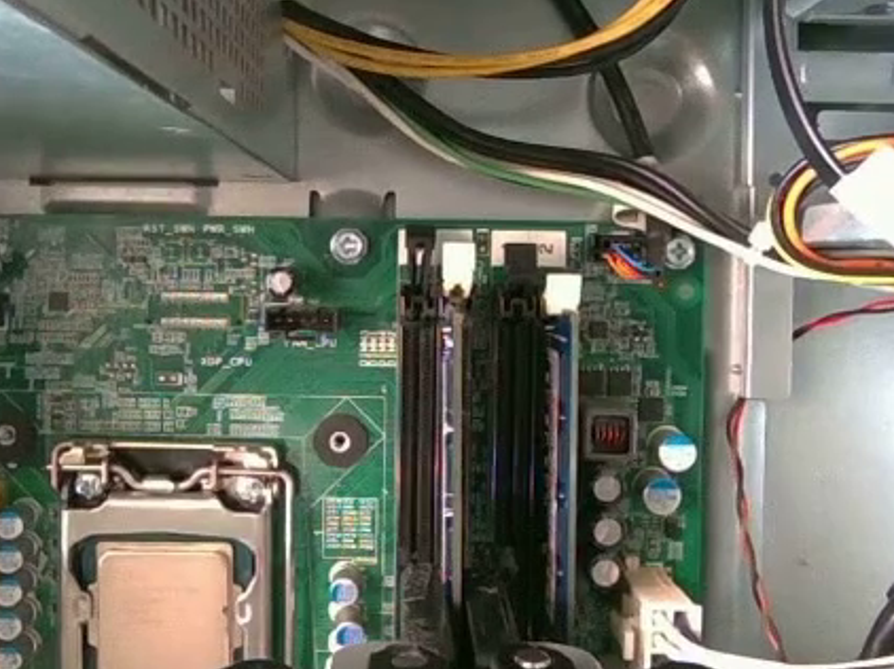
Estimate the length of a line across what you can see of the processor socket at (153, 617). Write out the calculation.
True size ≈ 3.0 cm
Edge pixels: (96, 617), (231, 617)
Size in pixels = 231 − 96 = 135 px
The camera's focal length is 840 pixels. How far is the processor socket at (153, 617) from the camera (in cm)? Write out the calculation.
Distance = focal length × true size / size in pixels = 840 × 3.0 / 135 = 18.7 cm
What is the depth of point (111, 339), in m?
0.189
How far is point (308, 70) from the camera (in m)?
0.195
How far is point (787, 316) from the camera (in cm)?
19.2
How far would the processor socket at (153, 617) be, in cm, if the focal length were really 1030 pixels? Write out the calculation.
Distance = focal length × true size / size in pixels = 1030 × 3.0 / 135 = 22.9 cm
